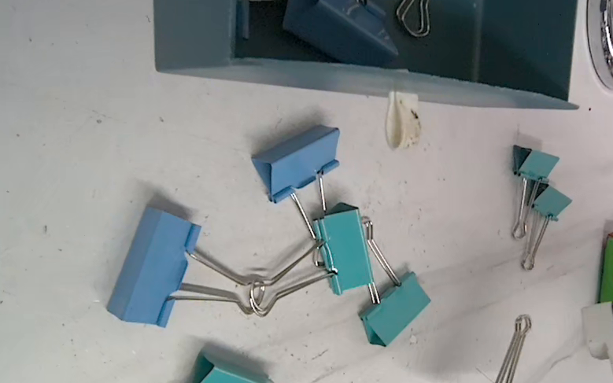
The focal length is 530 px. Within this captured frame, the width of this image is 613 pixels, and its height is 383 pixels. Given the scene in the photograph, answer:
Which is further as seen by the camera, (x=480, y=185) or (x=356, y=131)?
(x=480, y=185)

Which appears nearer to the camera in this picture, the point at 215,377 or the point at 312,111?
the point at 215,377

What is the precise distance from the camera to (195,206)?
0.292 metres

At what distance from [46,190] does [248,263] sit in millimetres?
108

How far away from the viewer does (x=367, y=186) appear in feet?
1.194

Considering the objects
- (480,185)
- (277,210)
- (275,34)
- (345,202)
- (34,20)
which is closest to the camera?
(275,34)

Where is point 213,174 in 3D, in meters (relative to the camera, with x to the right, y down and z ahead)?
(-0.047, -0.007, 0.298)

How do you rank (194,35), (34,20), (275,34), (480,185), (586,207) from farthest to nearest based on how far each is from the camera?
(586,207), (480,185), (34,20), (275,34), (194,35)

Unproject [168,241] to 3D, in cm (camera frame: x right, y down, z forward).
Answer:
(-6.4, 2.4, 27.1)

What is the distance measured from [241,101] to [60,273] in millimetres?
121

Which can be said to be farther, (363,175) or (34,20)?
(363,175)

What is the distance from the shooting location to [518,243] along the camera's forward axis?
0.478 meters

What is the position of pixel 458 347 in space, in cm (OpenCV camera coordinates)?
(13.3, 12.7, 43.7)

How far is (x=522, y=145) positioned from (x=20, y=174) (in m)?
0.393

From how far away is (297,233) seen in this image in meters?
0.333

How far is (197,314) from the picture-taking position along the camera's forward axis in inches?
11.69

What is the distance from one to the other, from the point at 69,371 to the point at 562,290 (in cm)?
48.0

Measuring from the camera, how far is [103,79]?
26.3cm

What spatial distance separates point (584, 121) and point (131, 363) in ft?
1.611

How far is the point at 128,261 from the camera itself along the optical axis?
0.269 meters

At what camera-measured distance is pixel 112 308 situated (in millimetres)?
266

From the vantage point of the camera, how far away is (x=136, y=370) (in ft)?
0.917

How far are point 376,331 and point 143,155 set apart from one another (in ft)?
0.612
